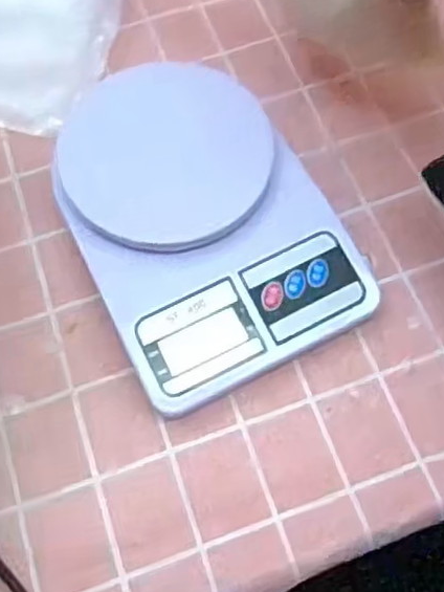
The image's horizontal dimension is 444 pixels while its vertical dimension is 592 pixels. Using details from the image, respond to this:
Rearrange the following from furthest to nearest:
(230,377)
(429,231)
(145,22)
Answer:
(145,22) > (429,231) > (230,377)

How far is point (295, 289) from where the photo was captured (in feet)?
1.200

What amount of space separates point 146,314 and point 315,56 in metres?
0.220

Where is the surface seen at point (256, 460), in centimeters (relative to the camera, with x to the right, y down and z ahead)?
(1.7, 8.3, 35.3)

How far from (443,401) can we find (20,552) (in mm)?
227

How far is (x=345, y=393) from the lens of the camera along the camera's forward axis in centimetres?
36.6

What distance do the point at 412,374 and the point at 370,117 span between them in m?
0.166

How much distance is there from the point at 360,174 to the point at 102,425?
8.39 inches

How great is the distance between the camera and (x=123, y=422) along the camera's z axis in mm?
359

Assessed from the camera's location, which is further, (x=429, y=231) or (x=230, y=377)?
(x=429, y=231)

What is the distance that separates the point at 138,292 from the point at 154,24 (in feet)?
0.690

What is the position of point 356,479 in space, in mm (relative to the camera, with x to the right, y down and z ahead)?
(68, 92, 352)

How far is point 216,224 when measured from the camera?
37.3 centimetres

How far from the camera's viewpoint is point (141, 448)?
354 mm

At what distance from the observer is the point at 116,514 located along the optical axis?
34.5 centimetres

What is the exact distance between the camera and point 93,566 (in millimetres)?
336

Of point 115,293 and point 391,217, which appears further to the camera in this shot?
point 391,217

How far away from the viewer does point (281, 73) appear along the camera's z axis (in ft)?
1.447

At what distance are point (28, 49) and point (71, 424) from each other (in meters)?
0.244

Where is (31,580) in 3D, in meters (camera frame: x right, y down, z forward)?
(-0.090, 0.134, 0.330)

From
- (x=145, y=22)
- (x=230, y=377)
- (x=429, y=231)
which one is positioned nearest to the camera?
(x=230, y=377)

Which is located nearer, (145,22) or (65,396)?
(65,396)

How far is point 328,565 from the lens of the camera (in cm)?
34.0
